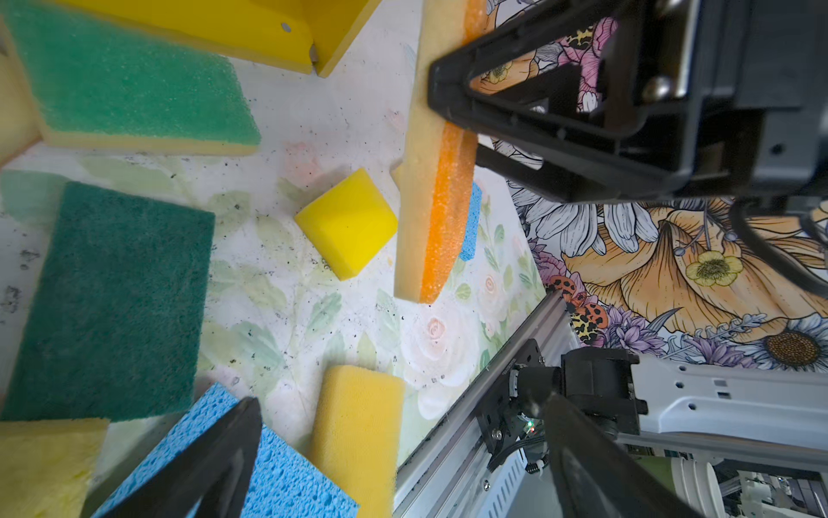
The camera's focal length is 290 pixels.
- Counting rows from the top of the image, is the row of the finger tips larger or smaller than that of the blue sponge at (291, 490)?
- smaller
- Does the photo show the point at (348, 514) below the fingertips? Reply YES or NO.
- YES
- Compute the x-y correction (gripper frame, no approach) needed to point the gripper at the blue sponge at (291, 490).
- left 2.6 in, down 4.5 in
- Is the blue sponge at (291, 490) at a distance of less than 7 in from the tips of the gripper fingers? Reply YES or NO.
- YES
